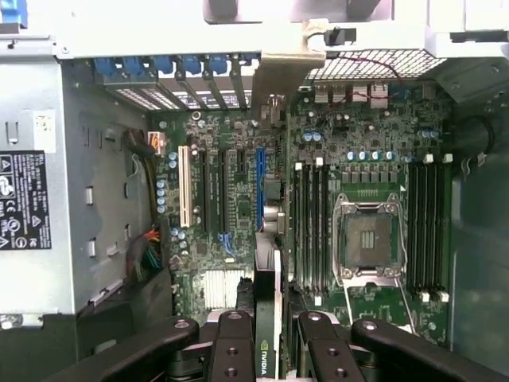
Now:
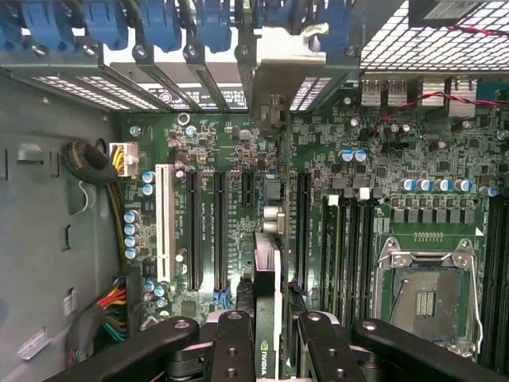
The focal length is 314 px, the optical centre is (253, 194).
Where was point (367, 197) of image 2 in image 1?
[321, 164]
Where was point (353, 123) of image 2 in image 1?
[310, 115]
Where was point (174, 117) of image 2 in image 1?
[190, 114]
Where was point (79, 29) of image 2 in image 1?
[146, 64]
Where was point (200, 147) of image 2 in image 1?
[208, 134]
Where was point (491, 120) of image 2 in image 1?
[406, 110]
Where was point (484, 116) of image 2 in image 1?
[401, 108]
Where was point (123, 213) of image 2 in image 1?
[156, 181]
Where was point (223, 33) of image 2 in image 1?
[223, 64]
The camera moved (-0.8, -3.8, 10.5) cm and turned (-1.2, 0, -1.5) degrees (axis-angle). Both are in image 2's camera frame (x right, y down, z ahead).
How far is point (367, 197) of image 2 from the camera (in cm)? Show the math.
Same point in image 1: (321, 164)
Lens distortion: small
Without the rotation = (321, 164) rotated by (1.2, 0, 1.5) degrees = (322, 159)
Shift in x = 322 - 367 = -45 px
Pixels from centre = 322 - 253 = 69 px
Depth = (focal length * move right - pixels from centre * move ahead) / shift = (314 * (-0.8) - 69 * 10.5) / (-45) = (-251.2 - 724.5) / (-45) = -975.7 / (-45) = 21.7 cm
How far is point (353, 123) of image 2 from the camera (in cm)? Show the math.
Same point in image 1: (310, 115)
Lens distortion: small
Without the rotation = (310, 115) rotated by (1.2, 0, 1.5) degrees = (312, 110)
Shift in x = 312 - 353 = -41 px
Pixels from centre = 312 - 253 = 59 px
Depth = (focal length * move right - pixels from centre * move ahead) / shift = (314 * (-0.8) - 59 * 10.5) / (-41) = (-251.2 - 619.5) / (-41) = -870.7 / (-41) = 21.2 cm
